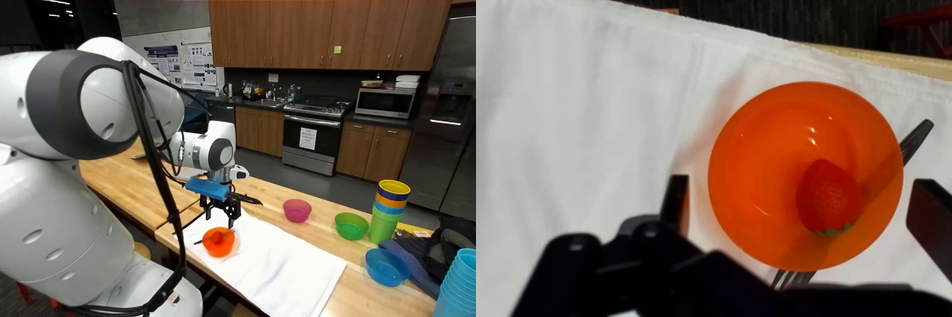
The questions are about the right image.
Verify: width of the orange bowl near [756, 155] > 0.05 meters? (Y/N)
Y

Say how far the orange bowl near [756, 155] is from the fork near [919, 138].
0.119 meters

I want to know how far the fork near [919, 138] is from the camera.
0.288 meters

